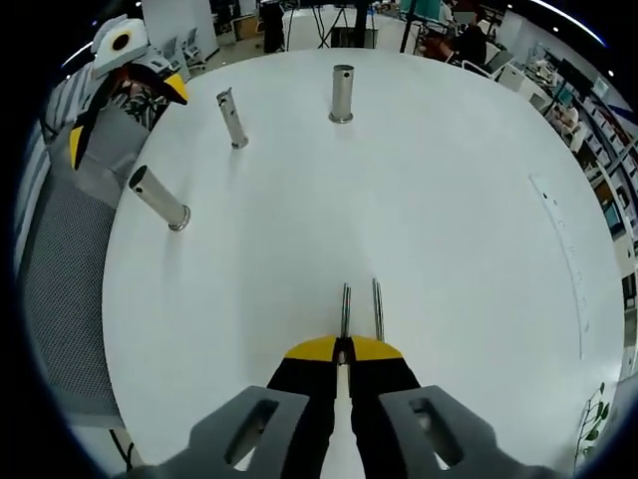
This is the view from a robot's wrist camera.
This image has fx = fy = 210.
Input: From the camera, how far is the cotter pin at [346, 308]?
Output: approx. 5.0 in
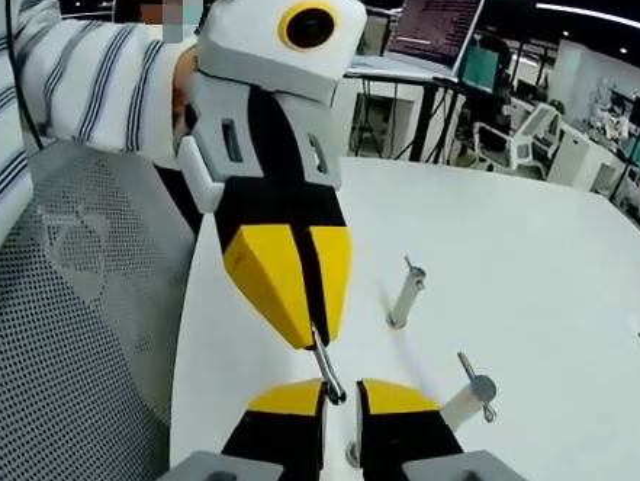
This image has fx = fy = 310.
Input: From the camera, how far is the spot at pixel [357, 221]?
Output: approx. 15.1 in
